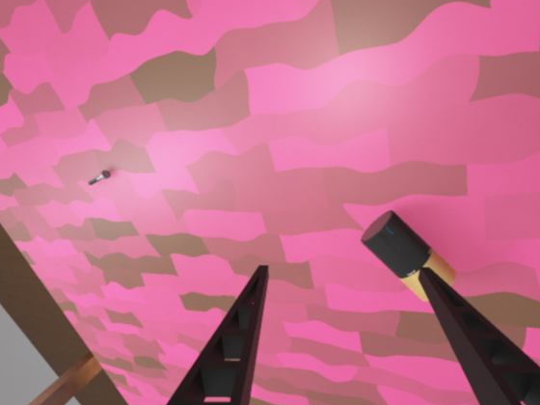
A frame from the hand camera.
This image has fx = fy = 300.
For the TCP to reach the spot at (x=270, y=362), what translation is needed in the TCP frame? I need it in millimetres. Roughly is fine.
51 mm left, then 192 mm down, then 107 mm forward
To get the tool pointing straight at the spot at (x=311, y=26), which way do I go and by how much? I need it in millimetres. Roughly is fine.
14 mm left, then 101 mm up
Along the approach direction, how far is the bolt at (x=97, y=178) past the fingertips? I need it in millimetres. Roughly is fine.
150 mm
